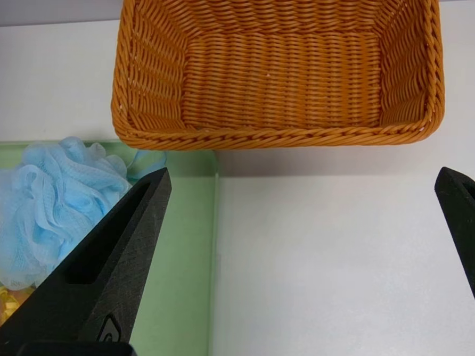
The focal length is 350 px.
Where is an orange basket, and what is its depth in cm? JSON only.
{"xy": [246, 73], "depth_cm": 40.0}
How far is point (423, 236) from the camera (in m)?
0.357
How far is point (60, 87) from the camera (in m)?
0.433
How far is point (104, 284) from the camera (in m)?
0.072
